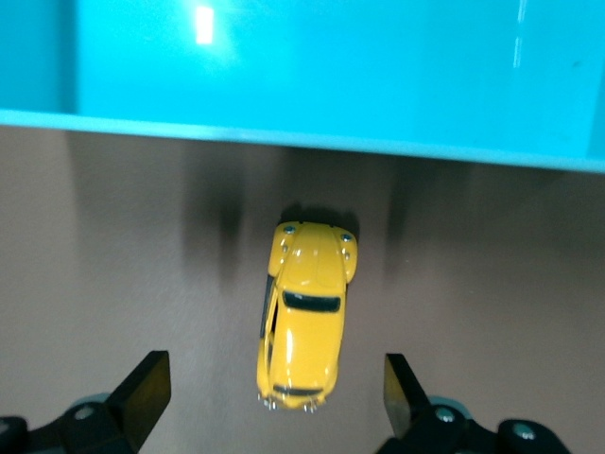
> From this vantage point, how far off is the yellow beetle car seen at (x=304, y=312) (metres)? Roughly is fine.
0.17 m
> Please tell me how long the yellow beetle car seen at (x=304, y=312) is. Answer in metres. Roughly is fine.
0.09 m
> From this photo, how wide is the yellow beetle car seen at (x=304, y=312) (metres)? Roughly is fine.
0.04 m
